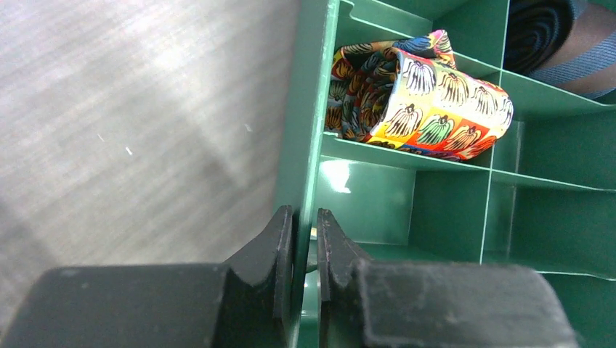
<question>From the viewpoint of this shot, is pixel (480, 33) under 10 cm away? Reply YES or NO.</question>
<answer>NO</answer>
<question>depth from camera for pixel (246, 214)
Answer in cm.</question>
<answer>Estimated at 19.9 cm.</answer>
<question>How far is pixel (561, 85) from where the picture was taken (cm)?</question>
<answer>The depth is 20.3 cm.</answer>
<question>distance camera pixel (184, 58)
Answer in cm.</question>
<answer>Its depth is about 18.5 cm.</answer>
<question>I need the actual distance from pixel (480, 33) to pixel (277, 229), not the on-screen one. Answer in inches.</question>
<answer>Best guess: 7.3 in.</answer>
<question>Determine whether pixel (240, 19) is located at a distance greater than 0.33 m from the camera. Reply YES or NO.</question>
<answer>NO</answer>
